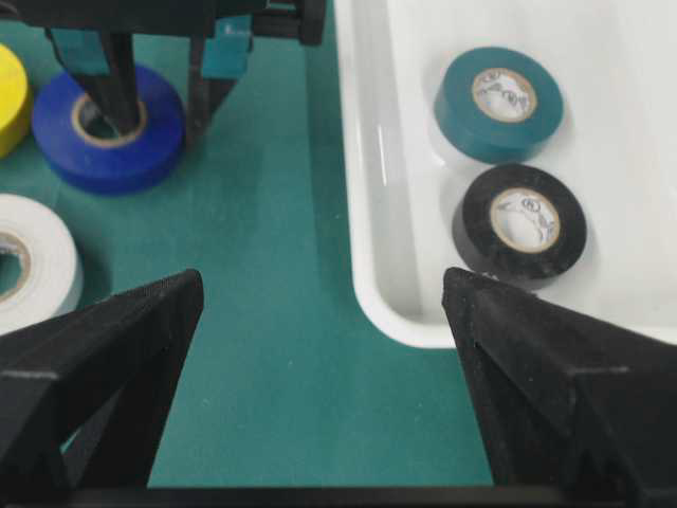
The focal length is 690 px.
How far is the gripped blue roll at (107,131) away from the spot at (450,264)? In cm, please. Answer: 18.9cm
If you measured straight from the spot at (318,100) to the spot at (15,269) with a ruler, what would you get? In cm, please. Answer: 18.4cm
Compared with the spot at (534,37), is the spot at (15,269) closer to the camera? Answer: yes
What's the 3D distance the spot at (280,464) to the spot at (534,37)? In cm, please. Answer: 30.5cm
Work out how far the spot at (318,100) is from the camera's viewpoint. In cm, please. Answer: 39.2cm
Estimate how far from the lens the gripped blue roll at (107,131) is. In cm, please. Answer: 35.2cm
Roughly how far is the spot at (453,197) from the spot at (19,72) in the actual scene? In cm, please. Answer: 23.6cm
